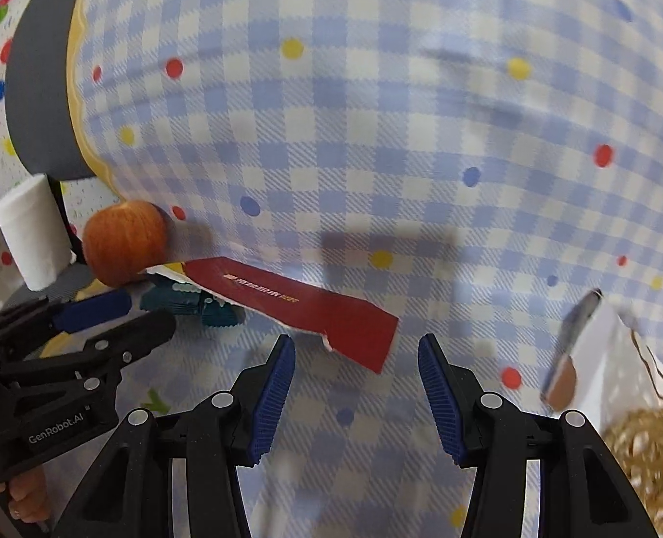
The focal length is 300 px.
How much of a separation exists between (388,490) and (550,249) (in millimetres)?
175

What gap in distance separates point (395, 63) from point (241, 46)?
7.5 cm

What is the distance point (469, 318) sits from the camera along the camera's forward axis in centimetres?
17.7

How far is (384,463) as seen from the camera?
117 mm

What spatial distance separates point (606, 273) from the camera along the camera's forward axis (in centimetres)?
15.2

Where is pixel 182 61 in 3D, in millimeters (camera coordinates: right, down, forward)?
(-83, -110, 117)

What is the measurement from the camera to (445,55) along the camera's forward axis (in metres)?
0.106

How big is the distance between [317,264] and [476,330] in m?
0.114

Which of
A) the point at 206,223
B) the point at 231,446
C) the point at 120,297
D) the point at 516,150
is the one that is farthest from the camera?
the point at 206,223

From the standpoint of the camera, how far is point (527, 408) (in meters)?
0.125

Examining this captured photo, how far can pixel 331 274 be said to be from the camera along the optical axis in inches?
8.15

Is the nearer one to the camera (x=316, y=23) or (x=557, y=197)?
(x=316, y=23)

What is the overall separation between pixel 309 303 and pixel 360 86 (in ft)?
0.415

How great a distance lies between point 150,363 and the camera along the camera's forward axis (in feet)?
0.517

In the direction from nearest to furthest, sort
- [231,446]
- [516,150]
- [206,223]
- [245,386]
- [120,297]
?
[231,446] → [245,386] → [516,150] → [120,297] → [206,223]

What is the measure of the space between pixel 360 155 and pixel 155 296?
0.466 ft

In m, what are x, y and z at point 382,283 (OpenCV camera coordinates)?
(0.035, 0.010, 0.202)

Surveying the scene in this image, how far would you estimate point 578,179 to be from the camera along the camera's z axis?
0.123 meters

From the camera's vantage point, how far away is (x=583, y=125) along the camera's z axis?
104 mm

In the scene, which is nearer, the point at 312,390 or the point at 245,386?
the point at 245,386

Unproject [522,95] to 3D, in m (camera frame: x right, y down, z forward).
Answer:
(0.093, -0.087, 0.108)

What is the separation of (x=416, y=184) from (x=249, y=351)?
0.430 ft
